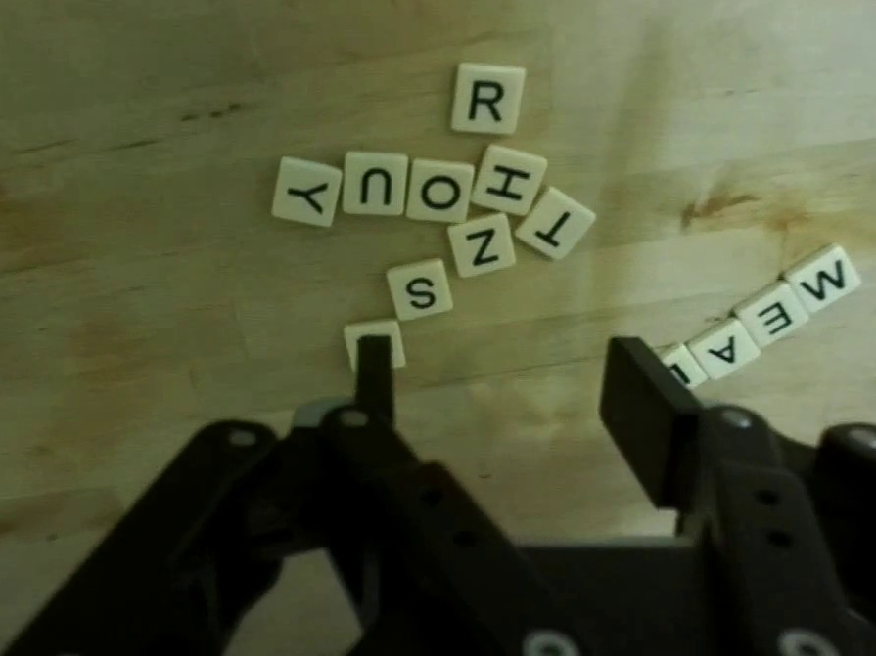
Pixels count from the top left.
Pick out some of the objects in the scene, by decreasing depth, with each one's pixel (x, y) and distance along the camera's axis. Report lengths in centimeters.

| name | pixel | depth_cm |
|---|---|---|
| white letter tile | [726, 347] | 24.8 |
| white letter tile | [776, 312] | 24.1 |
| white letter tile | [824, 278] | 23.5 |
| white letter tile | [420, 289] | 23.4 |
| white letter tile | [481, 245] | 22.5 |
| white letter tile | [557, 222] | 22.2 |
| white letter tile | [438, 191] | 21.6 |
| white letter tile | [508, 180] | 21.5 |
| white letter tile | [306, 192] | 21.5 |
| white letter tile | [374, 183] | 21.4 |
| white letter tile | [487, 98] | 20.3 |

